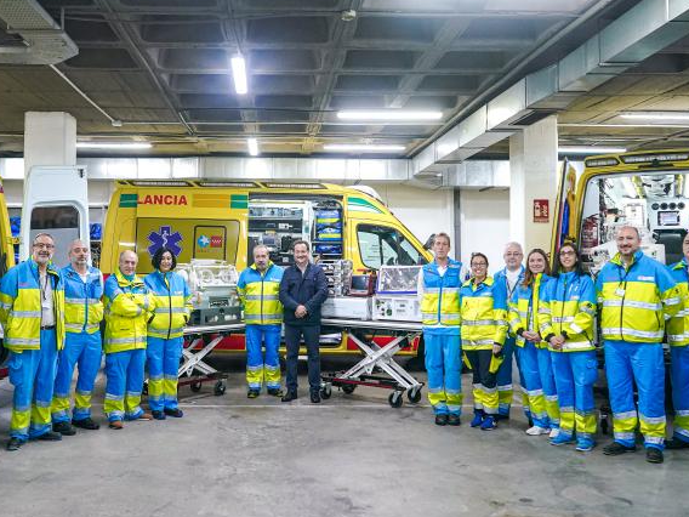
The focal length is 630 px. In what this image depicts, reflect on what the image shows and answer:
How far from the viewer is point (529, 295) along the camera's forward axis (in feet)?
17.9

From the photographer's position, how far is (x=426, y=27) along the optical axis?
7.29 m

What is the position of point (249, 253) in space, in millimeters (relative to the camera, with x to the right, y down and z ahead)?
(-1324, -76, 8649)

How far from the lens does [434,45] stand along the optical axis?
297 inches

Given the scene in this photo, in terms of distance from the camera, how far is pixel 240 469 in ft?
14.5

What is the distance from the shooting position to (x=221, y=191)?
8736 mm

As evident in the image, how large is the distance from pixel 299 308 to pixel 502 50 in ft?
13.9

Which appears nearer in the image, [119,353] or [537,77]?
[119,353]

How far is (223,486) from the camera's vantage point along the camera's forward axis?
13.3ft

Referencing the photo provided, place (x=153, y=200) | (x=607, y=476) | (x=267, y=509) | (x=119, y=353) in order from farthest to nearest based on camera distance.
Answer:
(x=153, y=200) → (x=119, y=353) → (x=607, y=476) → (x=267, y=509)

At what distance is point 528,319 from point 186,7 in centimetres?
445

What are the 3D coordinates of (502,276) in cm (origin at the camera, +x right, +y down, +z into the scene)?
(139, 15, 578)

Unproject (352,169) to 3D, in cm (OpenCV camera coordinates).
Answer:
(16, -205, 1453)

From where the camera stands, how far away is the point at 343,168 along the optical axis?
14.5 meters

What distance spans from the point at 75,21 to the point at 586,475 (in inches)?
260

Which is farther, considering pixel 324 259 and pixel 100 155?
pixel 100 155

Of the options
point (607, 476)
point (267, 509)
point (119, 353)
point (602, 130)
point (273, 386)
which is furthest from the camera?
point (602, 130)

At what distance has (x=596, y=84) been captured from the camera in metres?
7.87

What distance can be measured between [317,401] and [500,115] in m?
5.56

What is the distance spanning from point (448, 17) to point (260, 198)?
3519 millimetres

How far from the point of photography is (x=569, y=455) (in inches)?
197

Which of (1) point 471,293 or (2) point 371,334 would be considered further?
(2) point 371,334

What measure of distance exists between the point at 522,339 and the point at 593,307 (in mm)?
652
